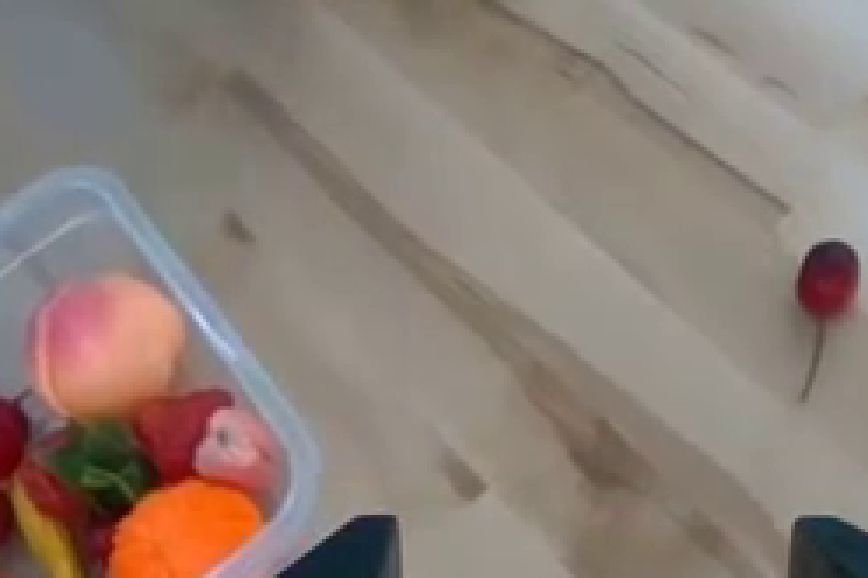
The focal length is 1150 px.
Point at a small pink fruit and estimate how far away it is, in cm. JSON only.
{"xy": [106, 320], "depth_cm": 38.5}
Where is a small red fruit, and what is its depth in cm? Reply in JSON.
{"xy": [827, 274], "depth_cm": 37.3}
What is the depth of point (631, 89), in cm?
44.0
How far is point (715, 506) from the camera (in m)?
0.363
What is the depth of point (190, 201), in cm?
45.9
